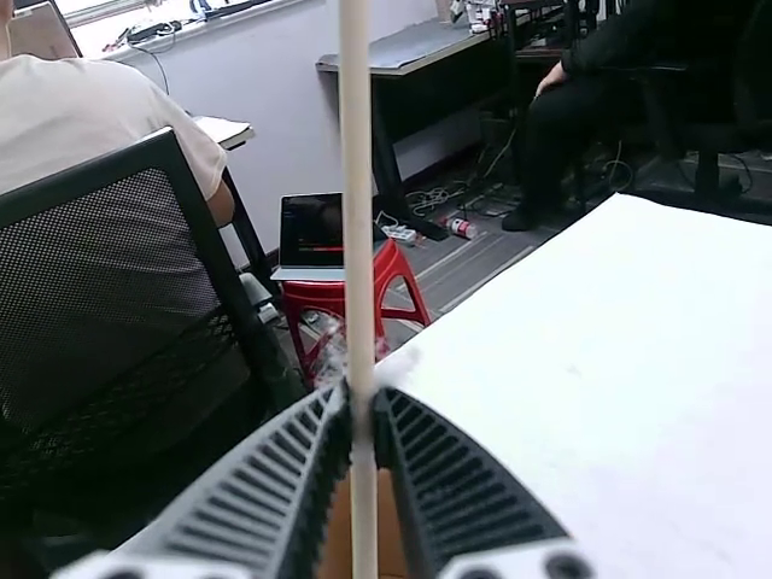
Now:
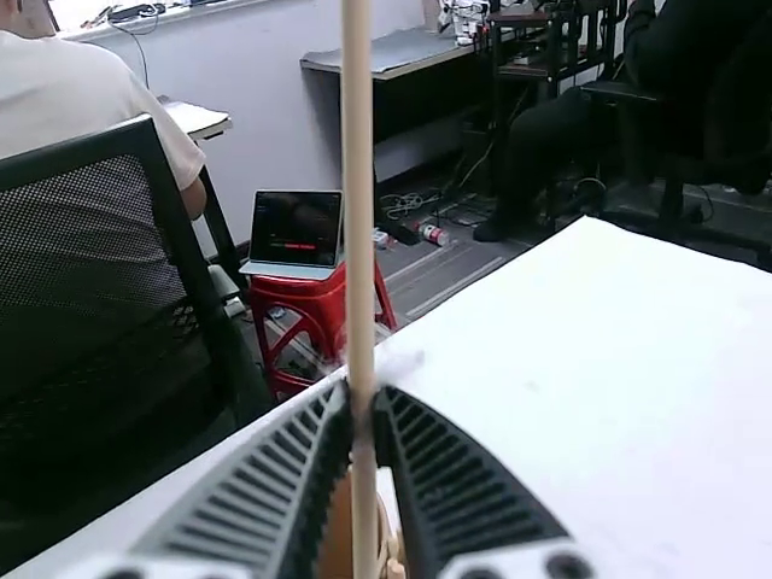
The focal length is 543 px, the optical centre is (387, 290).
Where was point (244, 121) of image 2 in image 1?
[265, 129]
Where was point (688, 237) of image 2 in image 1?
[729, 208]
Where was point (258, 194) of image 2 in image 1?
[284, 200]
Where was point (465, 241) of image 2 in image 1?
[494, 233]
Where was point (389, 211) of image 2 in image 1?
[415, 208]
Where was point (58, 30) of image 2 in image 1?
[81, 55]
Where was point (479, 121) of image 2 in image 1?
[499, 109]
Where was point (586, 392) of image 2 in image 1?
[630, 374]
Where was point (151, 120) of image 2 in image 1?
[172, 131]
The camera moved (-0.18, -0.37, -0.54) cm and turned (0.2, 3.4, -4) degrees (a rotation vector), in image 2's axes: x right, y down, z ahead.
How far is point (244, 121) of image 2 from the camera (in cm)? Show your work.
Same point in image 1: (265, 129)
Lens distortion: small
With the camera's turn undone = (265, 129) rotated by (-0.2, -3.4, 4) degrees = (243, 119)
Shift in y = 119 - 121 = -2 px, too small to triangulate
Estimated depth ≈ 203.2 cm
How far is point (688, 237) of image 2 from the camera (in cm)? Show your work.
Same point in image 1: (729, 208)
Lens distortion: small
With the camera's turn undone = (729, 208) rotated by (-0.2, -3.4, 4) degrees = (690, 235)
Shift in x = 690 - 688 = 2 px, too small to triangulate
Estimated depth ≈ 190.5 cm
